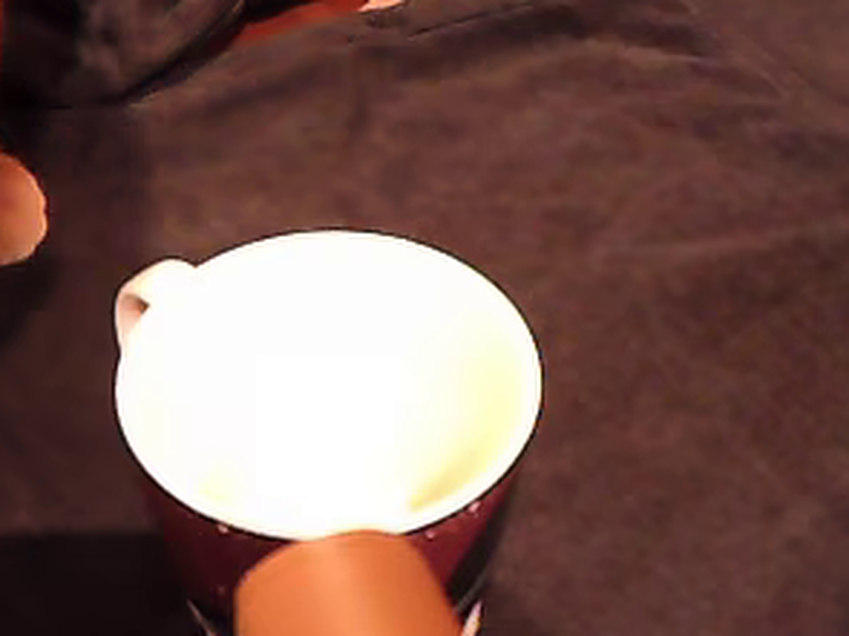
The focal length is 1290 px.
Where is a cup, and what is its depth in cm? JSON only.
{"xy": [326, 384], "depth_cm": 29.2}
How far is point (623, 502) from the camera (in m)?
0.325
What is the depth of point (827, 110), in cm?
41.9
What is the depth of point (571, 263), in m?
0.376
